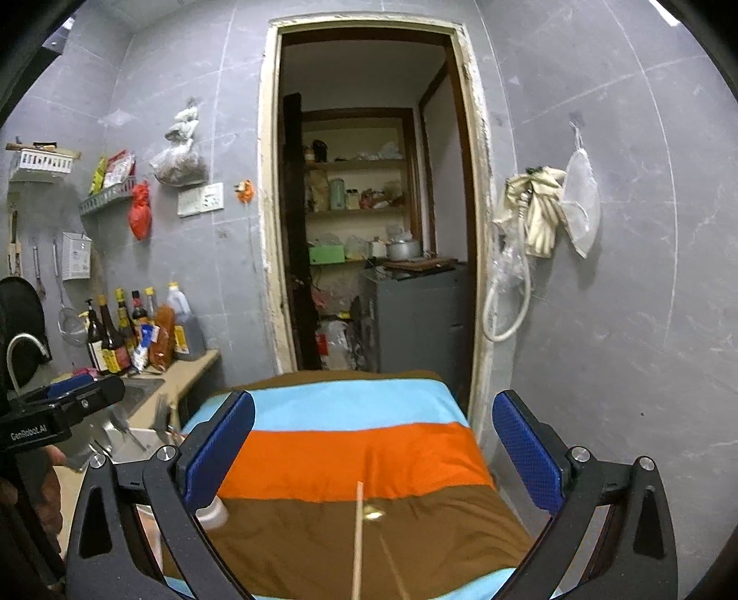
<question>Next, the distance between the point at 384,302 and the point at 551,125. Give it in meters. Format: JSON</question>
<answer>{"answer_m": 0.978}</answer>
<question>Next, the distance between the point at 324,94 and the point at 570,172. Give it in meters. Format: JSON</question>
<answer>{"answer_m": 1.950}</answer>
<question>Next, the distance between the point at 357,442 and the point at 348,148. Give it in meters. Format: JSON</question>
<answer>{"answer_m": 2.166}</answer>
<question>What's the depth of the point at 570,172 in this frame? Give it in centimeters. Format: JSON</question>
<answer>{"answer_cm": 50.6}</answer>
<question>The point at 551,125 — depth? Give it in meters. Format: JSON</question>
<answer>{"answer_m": 0.565}</answer>
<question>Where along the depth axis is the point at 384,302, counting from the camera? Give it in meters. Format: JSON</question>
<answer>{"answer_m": 1.267}</answer>
